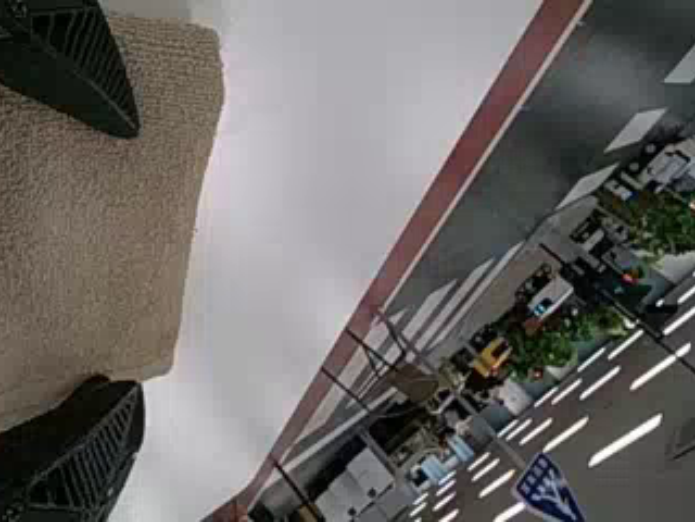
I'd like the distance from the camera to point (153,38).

About 7.0 in

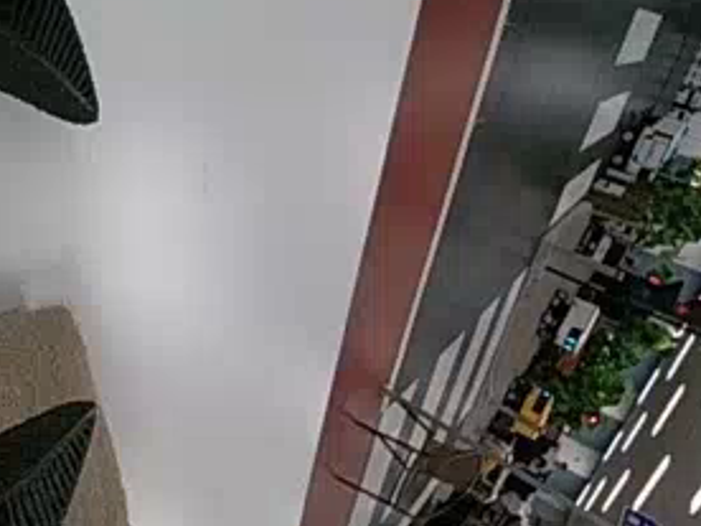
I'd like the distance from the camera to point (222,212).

About 13.3 in

